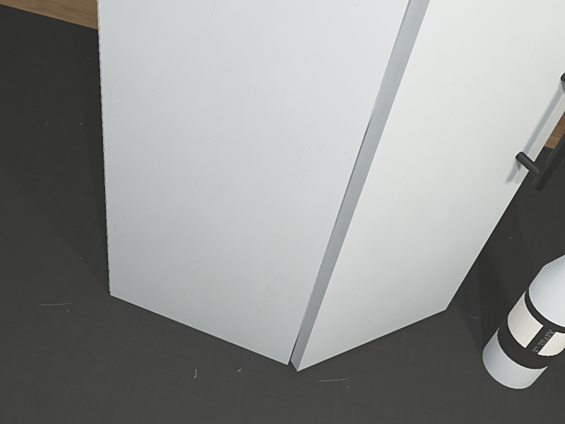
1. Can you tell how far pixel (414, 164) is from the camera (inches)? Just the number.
18.4
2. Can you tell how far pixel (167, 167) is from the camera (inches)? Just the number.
20.2
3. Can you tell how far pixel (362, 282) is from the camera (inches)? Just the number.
22.3
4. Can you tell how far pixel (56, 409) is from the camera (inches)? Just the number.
22.5
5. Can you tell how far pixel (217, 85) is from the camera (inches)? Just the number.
17.5
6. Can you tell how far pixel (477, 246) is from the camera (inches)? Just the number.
25.1
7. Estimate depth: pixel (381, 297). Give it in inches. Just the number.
24.0
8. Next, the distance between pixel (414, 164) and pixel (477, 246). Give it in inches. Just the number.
8.2
